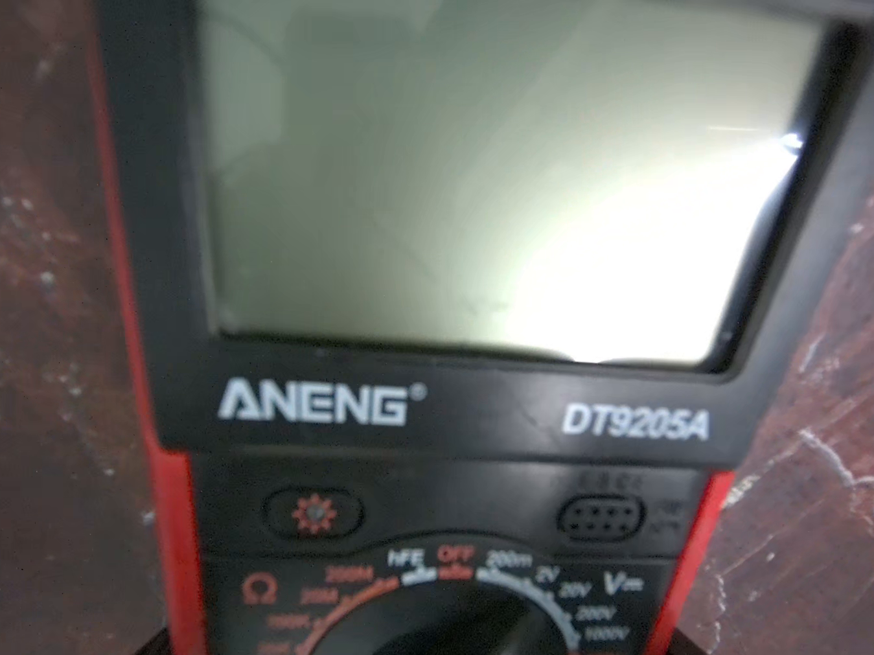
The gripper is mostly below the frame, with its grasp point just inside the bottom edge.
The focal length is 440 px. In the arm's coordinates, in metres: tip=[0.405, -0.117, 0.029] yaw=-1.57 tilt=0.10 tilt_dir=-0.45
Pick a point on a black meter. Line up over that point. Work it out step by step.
Black meter: at (477, 228)
Where the gripper would land: (411, 582)
Gap right in the picture ≈ 0.006 m
Gap up in the picture ≈ 0.079 m
Picture right, in the arm's axes = (cos(yaw), sin(yaw)) = (cos(-1.57), sin(-1.57)) = (0.001, -1.000)
Picture up, in the arm's axes = (-sin(yaw), cos(yaw)) = (1.000, 0.001)
Move = gap right · picture right + gap up · picture up = 0.006 · (0.001, -1.000) + 0.079 · (1.000, 0.001) = (0.079, -0.006) m
Target = tip + move = (0.405, -0.117) + (0.079, -0.006) = (0.484, -0.123) m
Length of the move = √(0.079² + (-0.006)²) = 0.079 m
Already lined up (within 0.02 m)? 0.079 ≥ 0.02, so no
